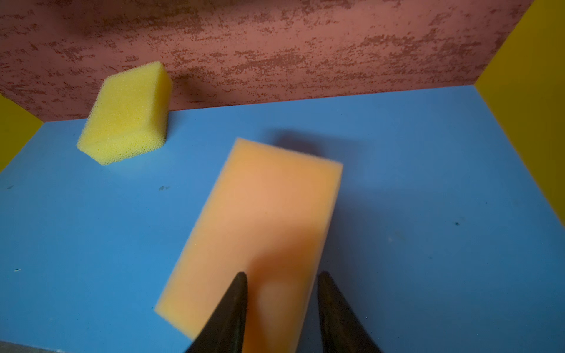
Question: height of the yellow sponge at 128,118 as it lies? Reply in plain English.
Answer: It stands 0.024 m high.

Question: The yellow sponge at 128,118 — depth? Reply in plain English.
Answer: 0.190 m or so.

